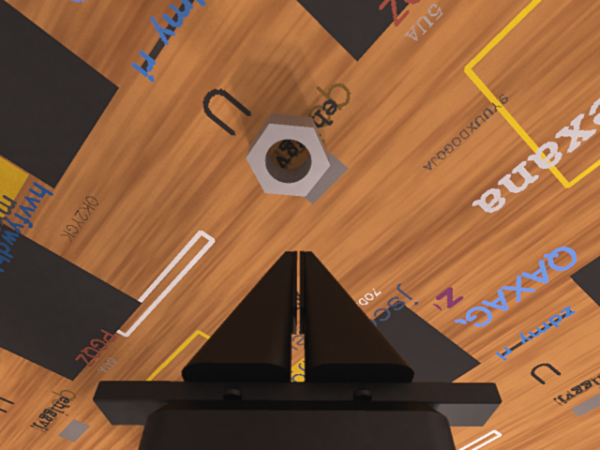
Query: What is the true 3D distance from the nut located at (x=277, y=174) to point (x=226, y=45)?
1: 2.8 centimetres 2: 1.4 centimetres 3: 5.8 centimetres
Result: 3
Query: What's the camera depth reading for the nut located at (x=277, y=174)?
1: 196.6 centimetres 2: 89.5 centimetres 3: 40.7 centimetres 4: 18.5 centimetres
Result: 4
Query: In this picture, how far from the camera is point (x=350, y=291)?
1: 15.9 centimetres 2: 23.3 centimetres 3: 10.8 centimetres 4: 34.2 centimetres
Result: 2
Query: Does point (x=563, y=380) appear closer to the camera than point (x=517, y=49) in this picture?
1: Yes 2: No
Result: 2
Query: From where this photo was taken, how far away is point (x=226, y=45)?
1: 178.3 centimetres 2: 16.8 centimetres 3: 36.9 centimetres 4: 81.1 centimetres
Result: 2
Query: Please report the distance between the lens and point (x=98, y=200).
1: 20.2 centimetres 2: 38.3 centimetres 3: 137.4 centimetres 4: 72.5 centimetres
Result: 1
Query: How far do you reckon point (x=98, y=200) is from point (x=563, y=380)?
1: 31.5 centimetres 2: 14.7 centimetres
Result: 1
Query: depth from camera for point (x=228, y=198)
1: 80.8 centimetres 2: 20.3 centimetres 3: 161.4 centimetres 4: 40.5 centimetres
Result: 2
